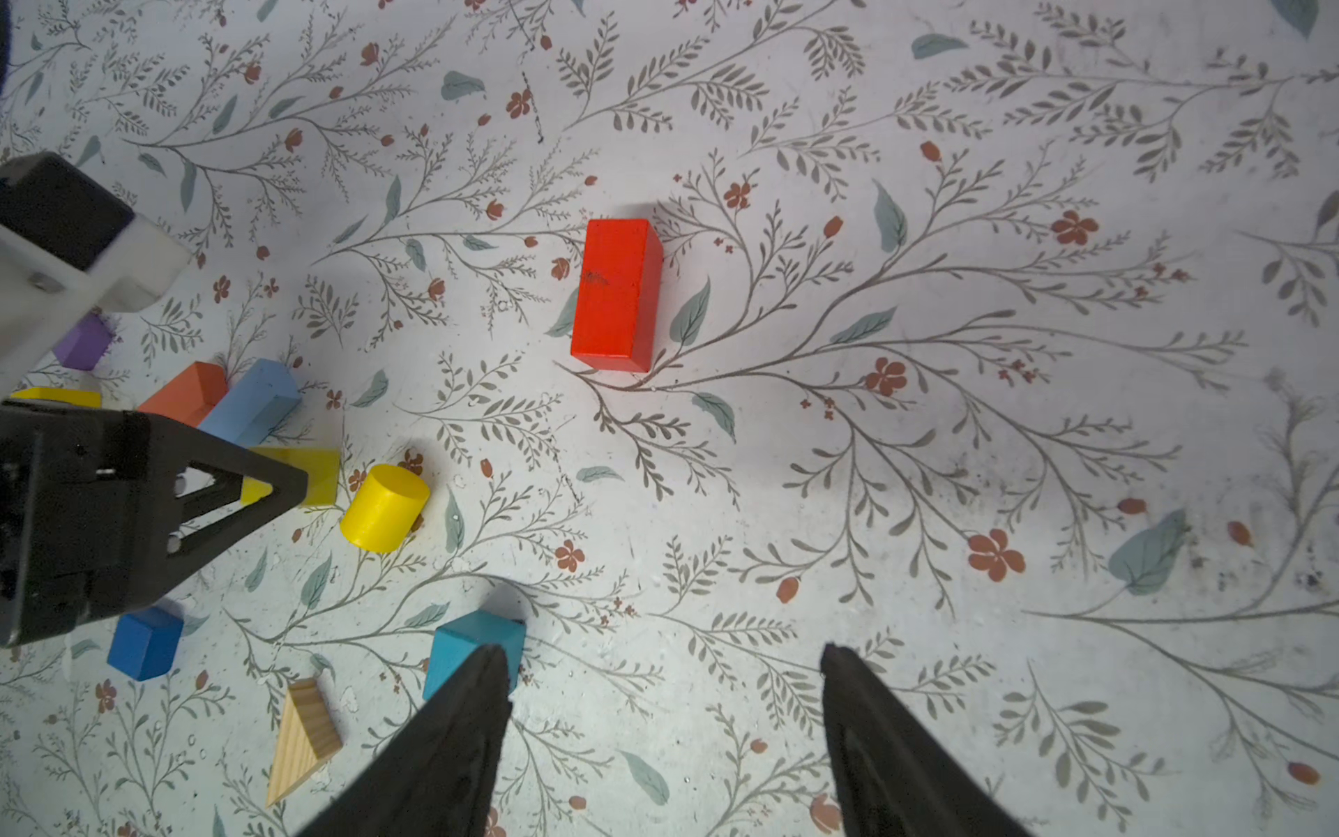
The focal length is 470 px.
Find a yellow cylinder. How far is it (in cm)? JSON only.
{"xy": [388, 503], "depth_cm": 22.5}
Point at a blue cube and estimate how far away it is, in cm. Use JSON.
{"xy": [146, 637], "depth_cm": 27.0}
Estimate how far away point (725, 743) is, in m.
0.198
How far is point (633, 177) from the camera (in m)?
0.243
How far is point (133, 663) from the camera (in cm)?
27.0
